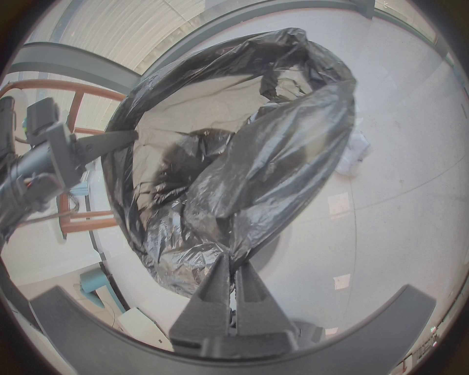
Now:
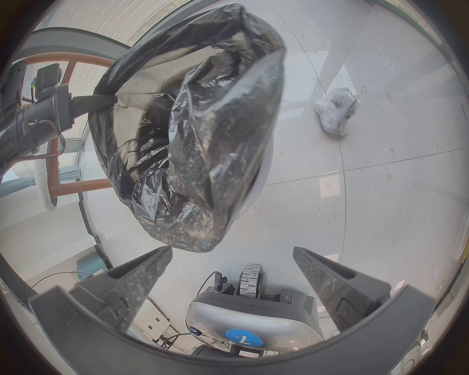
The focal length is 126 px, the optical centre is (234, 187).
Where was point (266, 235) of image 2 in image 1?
[277, 272]
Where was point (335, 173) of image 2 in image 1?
[346, 213]
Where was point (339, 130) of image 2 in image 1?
[351, 171]
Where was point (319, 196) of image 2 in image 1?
[330, 236]
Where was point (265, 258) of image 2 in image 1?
[275, 293]
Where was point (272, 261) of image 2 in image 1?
[282, 295]
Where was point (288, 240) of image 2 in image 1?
[298, 276]
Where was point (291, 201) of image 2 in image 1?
[302, 241]
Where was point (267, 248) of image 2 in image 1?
[277, 284]
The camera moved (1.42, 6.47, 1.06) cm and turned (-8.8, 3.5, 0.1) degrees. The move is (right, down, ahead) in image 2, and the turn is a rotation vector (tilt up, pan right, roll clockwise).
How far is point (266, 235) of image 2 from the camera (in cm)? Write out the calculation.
Match in image 1: (277, 272)
Lens distortion: too large to triangulate
Depth ≈ 39.0 cm
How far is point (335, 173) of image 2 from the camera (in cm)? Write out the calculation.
Match in image 1: (346, 213)
Lens distortion: too large to triangulate
Depth ≈ 29.0 cm
